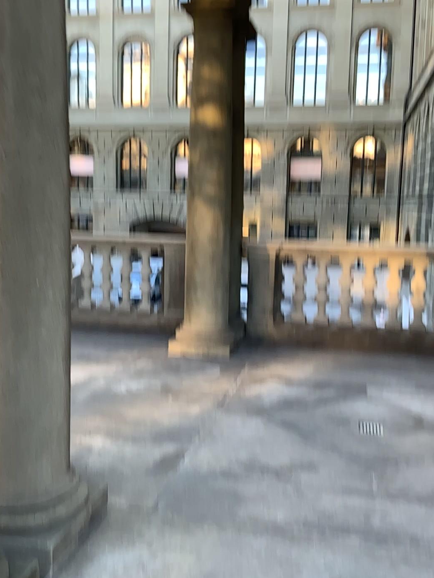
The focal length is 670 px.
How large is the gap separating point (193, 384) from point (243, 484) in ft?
5.70

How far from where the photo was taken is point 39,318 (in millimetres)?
2624

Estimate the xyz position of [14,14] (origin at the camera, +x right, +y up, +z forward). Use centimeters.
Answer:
(-75, 102, 242)

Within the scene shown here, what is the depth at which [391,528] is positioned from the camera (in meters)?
2.84

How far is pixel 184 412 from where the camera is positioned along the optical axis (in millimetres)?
4201

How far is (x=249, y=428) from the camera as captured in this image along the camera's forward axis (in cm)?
395

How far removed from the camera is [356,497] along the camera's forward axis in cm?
309

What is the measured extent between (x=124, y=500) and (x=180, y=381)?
197 centimetres

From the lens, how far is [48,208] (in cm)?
258

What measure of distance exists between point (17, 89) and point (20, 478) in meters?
1.53

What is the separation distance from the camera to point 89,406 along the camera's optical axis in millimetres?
4165

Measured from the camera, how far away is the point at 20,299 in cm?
258

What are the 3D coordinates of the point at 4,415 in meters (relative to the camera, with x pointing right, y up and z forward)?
(-0.83, -0.50, 2.61)

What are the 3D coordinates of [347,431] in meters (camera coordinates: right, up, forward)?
(0.74, -0.81, 3.87)

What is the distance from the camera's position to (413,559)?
2.64 m
